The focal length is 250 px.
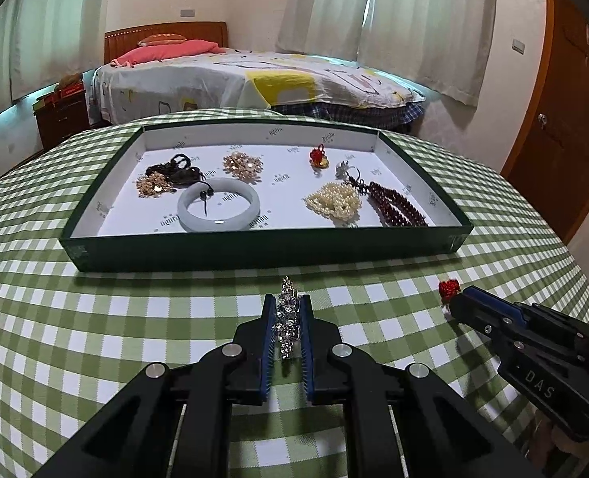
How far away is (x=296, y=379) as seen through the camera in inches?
4.50

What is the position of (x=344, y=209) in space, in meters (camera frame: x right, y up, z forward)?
(0.041, 0.025, 0.205)

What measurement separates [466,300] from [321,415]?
11.9 cm

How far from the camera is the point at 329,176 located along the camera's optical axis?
26.6 cm

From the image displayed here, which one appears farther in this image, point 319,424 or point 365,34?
point 365,34

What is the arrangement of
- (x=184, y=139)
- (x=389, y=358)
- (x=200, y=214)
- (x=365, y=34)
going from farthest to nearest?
(x=365, y=34), (x=184, y=139), (x=200, y=214), (x=389, y=358)

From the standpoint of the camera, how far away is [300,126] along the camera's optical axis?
302 millimetres

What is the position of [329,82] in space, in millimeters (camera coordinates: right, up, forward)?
(108, 464, 628)

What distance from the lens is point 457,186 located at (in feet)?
1.075

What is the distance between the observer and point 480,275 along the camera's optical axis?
0.622ft

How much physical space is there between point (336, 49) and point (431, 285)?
192.0cm

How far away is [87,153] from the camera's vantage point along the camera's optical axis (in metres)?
0.267

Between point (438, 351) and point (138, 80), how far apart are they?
47.84 inches

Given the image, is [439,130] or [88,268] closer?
[88,268]

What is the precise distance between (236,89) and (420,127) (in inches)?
58.66

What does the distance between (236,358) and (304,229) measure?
3.52 inches

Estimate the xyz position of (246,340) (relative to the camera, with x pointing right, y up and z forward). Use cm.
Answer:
(-1.6, -3.5, 8.0)

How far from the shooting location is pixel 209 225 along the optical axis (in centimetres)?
17.4

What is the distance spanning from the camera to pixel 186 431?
0.038 meters

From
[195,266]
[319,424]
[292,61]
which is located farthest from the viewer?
[292,61]

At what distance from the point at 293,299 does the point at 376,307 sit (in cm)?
6.2

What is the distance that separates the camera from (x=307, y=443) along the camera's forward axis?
8.9cm

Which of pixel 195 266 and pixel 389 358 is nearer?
pixel 389 358
